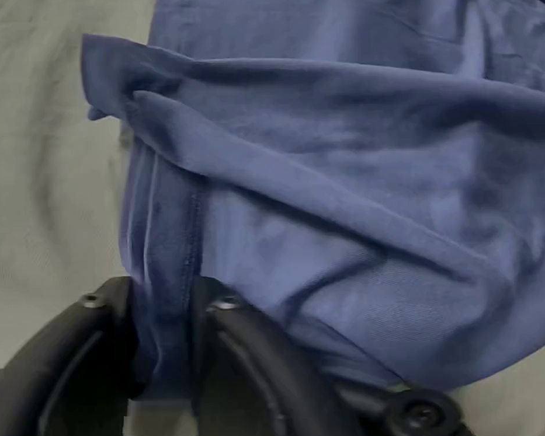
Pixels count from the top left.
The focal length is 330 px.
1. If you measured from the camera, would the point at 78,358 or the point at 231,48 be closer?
the point at 78,358
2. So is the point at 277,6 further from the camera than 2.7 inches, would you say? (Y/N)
Y
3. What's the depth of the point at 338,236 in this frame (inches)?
5.3 inches
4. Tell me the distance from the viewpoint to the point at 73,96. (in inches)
5.4 inches
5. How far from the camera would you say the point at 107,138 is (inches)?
5.3 inches
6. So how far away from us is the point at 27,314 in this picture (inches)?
4.2 inches
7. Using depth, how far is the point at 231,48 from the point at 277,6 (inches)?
1.8 inches
